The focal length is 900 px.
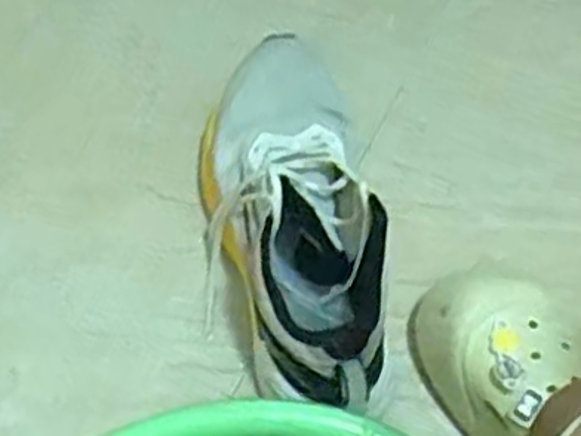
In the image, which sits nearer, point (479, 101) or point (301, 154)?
point (301, 154)

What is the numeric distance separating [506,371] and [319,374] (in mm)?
128

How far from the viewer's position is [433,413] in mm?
642

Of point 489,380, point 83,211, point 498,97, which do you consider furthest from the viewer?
point 498,97

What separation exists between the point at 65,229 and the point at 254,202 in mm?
151

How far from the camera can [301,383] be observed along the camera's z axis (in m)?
0.57

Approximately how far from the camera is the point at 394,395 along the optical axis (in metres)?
0.64

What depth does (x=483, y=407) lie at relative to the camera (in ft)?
1.97

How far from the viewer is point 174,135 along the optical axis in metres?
0.71

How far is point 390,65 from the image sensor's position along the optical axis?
0.80m

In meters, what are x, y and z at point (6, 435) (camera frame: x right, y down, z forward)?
(-0.184, 0.141, 0.593)

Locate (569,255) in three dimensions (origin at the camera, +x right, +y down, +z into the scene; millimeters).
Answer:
(219, 30, 695)

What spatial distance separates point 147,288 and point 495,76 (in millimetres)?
351

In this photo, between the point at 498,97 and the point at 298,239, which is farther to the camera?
the point at 498,97

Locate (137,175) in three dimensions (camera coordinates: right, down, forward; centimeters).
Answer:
(-11.7, -3.2, 69.1)

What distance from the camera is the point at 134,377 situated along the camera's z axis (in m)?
0.63

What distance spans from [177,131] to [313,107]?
11.6cm

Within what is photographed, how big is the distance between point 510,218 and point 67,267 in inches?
13.29

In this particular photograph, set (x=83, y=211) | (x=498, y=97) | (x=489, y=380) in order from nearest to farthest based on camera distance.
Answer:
(x=489, y=380) → (x=83, y=211) → (x=498, y=97)

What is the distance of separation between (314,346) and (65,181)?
247 millimetres

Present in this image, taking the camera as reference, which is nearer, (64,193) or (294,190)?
(294,190)

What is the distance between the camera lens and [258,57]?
0.67 m

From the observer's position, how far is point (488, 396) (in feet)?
1.96
